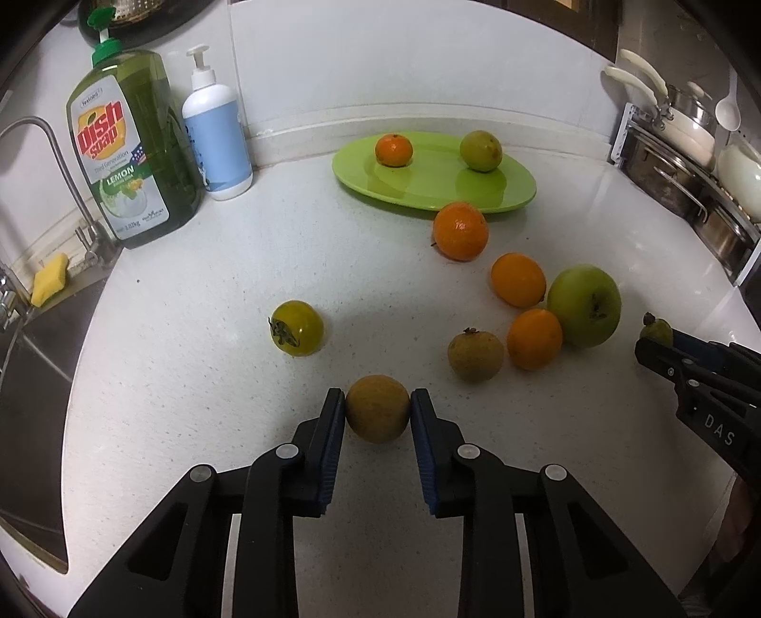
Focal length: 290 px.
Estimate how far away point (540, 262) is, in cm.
20.6
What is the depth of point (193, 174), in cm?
25.2
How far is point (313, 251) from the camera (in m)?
0.21
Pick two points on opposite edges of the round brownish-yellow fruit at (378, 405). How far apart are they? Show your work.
Actual size ≈ 2.9 cm
Edges: (378, 374), (378, 444)
Size in pixels = 444 - 374 = 70 px
